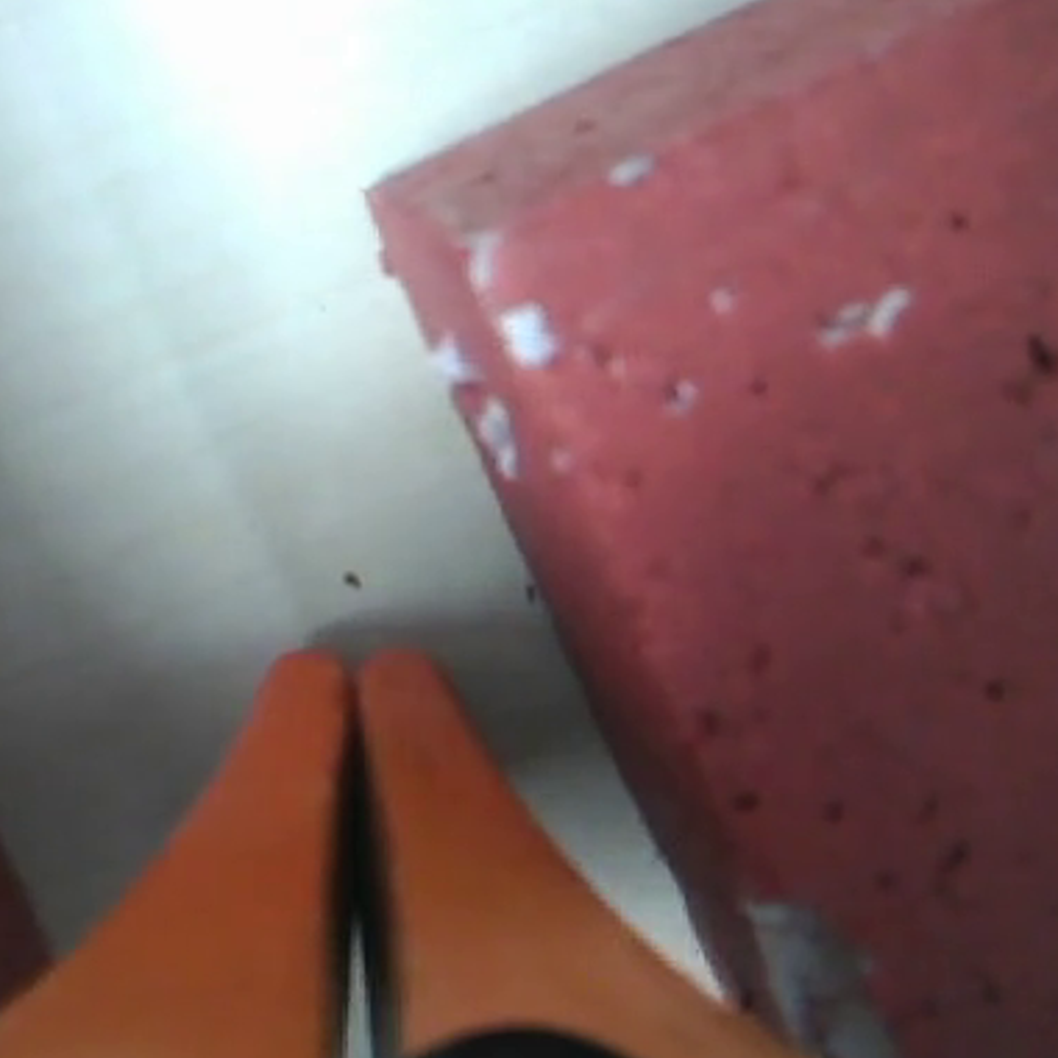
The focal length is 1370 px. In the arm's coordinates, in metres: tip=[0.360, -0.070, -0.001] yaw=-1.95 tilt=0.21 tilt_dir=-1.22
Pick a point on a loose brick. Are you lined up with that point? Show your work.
Loose brick: at (872, 491)
Where the gripper would land: (343, 719)
Error right in the image ≈ 0.025 m
Error up in the image ≈ 0.034 m
Image right, in the arm's axes = (cos(yaw), sin(yaw)) = (cos(-1.95), sin(-1.95)) = (-0.370, -0.929)
Image up, in the arm's axes = (-sin(yaw), cos(yaw)) = (0.929, -0.370)
Move = error right × image right + error up × image up = 0.025 × (-0.370, -0.929) + 0.034 × (0.929, -0.370) = (0.022, -0.036) m
New position = tip + move = (0.360, -0.070) + (0.022, -0.036) = (0.382, -0.106) m
Length of the move = √(0.022² + (-0.036)²) = 0.042 m
Lined up (within 0.02 m)? 0.042 ≥ 0.02, so no
